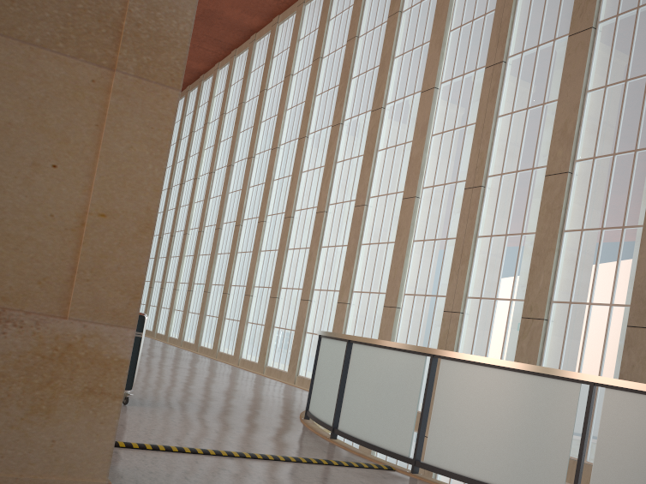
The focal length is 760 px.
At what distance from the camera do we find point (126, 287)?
21.1ft

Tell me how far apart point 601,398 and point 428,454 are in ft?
22.6

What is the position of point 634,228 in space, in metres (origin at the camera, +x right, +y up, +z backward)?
(6.52, 0.30, -15.63)

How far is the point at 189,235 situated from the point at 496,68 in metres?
29.4

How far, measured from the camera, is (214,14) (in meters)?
41.6

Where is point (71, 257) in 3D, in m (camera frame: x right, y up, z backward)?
(-2.03, -0.13, -6.28)

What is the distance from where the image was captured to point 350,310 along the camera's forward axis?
2623 cm

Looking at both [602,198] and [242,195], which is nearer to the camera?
[602,198]

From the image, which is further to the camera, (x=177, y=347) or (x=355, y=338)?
(x=177, y=347)

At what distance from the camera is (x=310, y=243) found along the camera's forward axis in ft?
99.1

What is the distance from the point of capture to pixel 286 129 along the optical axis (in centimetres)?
3578

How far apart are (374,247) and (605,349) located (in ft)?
36.5

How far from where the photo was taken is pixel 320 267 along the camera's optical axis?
29.3 m

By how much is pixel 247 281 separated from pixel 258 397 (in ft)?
61.0

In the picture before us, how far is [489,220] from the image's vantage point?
66.4 ft

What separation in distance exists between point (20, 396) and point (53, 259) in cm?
111

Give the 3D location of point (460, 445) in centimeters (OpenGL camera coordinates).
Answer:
(179, -266, -963)

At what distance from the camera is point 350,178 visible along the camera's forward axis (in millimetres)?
28510

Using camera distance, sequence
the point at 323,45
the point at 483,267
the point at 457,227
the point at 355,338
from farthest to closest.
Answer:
the point at 323,45, the point at 457,227, the point at 483,267, the point at 355,338

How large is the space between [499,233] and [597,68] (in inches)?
182

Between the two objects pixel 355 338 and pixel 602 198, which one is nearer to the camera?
pixel 355 338

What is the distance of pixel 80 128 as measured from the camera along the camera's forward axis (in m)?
6.37

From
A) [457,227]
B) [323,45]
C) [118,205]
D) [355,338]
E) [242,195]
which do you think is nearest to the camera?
[118,205]
